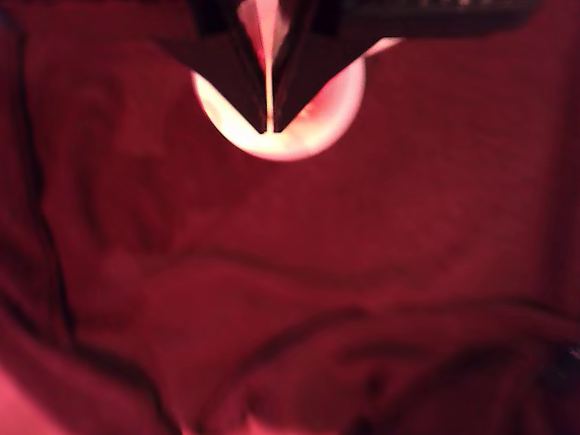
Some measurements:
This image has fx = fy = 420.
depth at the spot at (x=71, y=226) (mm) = 325
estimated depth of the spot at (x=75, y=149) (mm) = 303
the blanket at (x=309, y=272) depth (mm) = 333
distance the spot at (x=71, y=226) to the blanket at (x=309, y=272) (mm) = 189
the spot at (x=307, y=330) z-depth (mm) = 342
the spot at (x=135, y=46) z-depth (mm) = 277
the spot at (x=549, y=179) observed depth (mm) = 295
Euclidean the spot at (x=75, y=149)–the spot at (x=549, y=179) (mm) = 336
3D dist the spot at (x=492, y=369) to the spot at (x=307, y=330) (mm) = 143
